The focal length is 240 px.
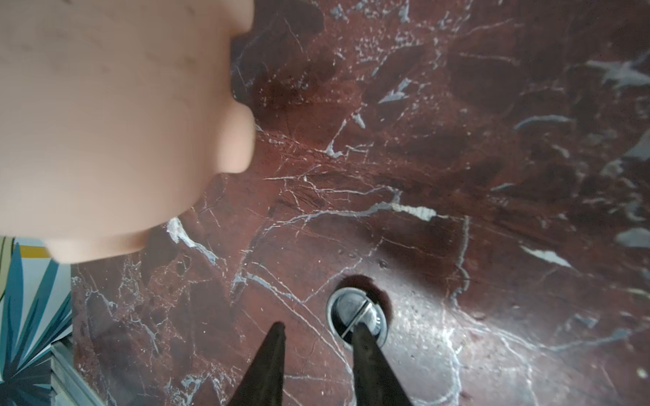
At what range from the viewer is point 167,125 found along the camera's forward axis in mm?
67

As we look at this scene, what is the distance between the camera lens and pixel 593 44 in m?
0.093

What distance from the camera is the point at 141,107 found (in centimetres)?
6.3

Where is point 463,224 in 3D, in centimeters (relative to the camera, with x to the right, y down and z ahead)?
(6.5, 0.9, 11.7)

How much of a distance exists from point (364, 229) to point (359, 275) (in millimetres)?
25

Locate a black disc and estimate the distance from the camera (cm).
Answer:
(355, 309), 14.4 cm

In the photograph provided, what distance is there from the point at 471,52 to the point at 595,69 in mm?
42

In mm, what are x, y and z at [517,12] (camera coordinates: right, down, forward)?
(79, -73, 101)

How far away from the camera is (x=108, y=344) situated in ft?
0.960

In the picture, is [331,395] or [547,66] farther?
[331,395]

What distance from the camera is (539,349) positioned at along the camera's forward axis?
0.359ft

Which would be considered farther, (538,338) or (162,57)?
(538,338)

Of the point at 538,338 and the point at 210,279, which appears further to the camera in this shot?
the point at 210,279

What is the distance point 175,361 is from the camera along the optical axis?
0.760 feet

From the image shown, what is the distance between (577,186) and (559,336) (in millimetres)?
58

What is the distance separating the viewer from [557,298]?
10.5 cm

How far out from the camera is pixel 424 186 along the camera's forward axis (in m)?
0.122

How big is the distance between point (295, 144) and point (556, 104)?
0.122m
